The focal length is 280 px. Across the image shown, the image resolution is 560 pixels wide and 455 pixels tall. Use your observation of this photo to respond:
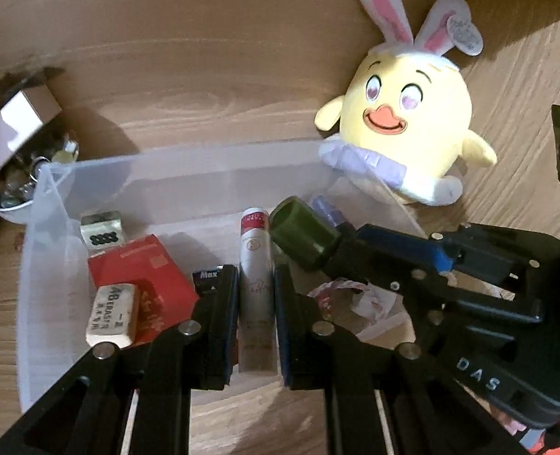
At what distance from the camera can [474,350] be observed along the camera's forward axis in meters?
0.078

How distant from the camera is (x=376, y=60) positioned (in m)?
0.247

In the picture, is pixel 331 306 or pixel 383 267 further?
pixel 331 306

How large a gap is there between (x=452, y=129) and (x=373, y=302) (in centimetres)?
18.2

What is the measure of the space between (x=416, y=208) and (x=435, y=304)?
0.266 metres

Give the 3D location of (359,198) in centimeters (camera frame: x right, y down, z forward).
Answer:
(7.2, -2.5, 24.7)

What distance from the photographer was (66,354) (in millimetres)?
113

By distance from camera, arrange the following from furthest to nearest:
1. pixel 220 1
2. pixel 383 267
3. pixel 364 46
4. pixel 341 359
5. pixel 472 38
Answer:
pixel 364 46
pixel 472 38
pixel 220 1
pixel 383 267
pixel 341 359

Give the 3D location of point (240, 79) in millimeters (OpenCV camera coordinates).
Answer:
(-39, -154, 265)

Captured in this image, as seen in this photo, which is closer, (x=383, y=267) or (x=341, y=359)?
(x=341, y=359)

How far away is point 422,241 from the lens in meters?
0.138

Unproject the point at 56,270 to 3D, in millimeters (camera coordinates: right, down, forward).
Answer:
(-138, 31, 135)

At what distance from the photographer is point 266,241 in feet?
0.439

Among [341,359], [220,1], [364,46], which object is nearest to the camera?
[341,359]

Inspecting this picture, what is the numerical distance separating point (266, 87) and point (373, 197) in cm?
16.8

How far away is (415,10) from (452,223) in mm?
284

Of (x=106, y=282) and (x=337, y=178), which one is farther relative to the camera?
(x=337, y=178)

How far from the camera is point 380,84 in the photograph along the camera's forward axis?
243mm

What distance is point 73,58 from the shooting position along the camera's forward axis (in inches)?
6.50

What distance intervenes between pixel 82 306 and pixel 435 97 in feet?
1.111

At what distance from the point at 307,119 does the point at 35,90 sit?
1.011 feet

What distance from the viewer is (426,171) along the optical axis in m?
0.242

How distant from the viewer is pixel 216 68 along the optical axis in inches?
9.56
